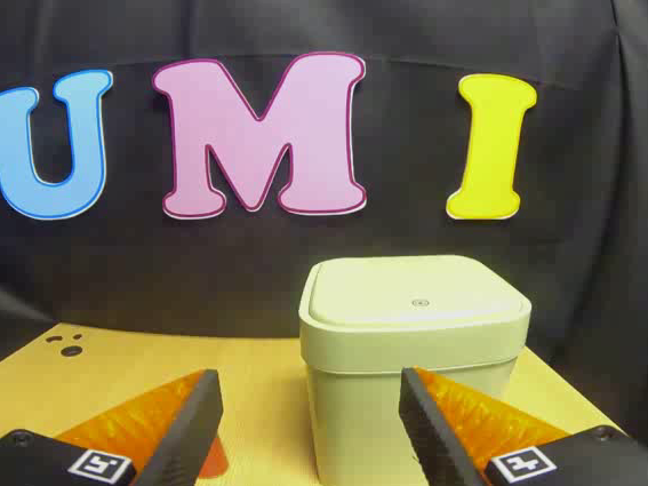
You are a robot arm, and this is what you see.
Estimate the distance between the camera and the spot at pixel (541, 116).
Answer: about 56.3 cm
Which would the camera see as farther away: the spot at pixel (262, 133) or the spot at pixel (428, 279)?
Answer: the spot at pixel (262, 133)
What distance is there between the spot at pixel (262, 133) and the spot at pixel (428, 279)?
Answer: about 37.1 cm
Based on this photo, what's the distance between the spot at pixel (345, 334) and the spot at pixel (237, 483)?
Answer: about 31.9 cm
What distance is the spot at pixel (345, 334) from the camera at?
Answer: about 26.5 cm
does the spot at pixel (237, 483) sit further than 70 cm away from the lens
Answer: no
